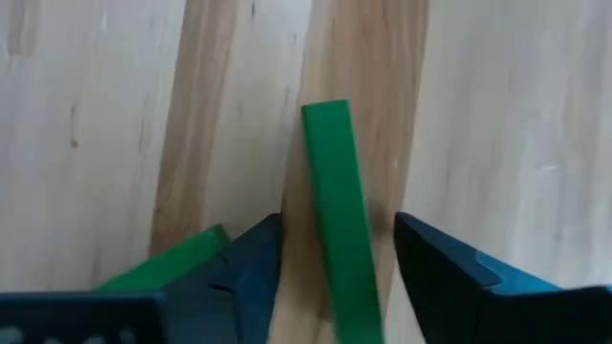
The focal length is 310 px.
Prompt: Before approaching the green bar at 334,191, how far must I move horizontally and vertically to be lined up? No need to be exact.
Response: Adjust 4 millimeters to the left and 17 millimeters up.

